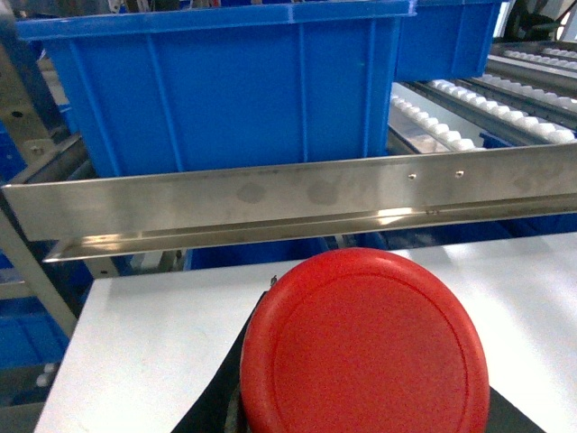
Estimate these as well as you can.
nearer item, the spot at pixel [63, 309] vs the spot at pixel [126, 194] = spot at pixel [126, 194]
depth at the spot at pixel [135, 227] (cm) = 41.0
larger camera distance the spot at pixel [457, 372] or the spot at pixel [314, 173] = spot at pixel [314, 173]
the large blue container near [225, 98] camera depth (cm) = 35.3
the spot at pixel [472, 283] distance from viewpoint (cm) = 49.2
the spot at pixel [214, 105] range from camera (cm) = 35.5
Euclidean distance the large blue container near [225, 98] to the spot at pixel [135, 227] (cm) = 17.8
the spot at pixel [126, 194]–the spot at pixel [457, 372] distance (cm) = 39.1
